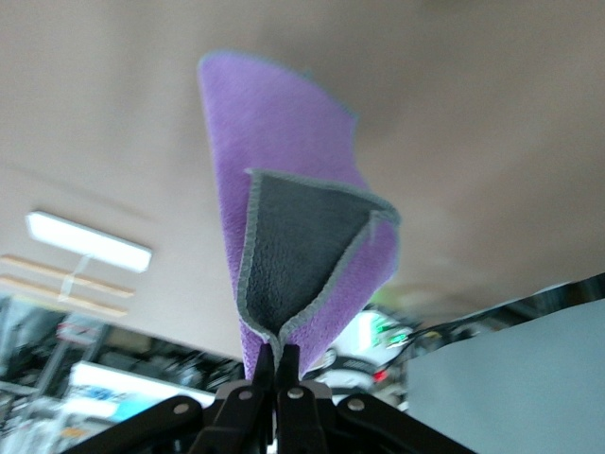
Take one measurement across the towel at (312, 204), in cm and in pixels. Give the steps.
Actual span ≈ 8.8 cm
Edges: (222, 219), (374, 194)
Span in the image = sqrt((374 - 222)^2 + (219 - 194)^2) = 154 px
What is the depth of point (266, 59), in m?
0.406
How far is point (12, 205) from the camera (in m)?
0.724
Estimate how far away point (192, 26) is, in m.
0.388
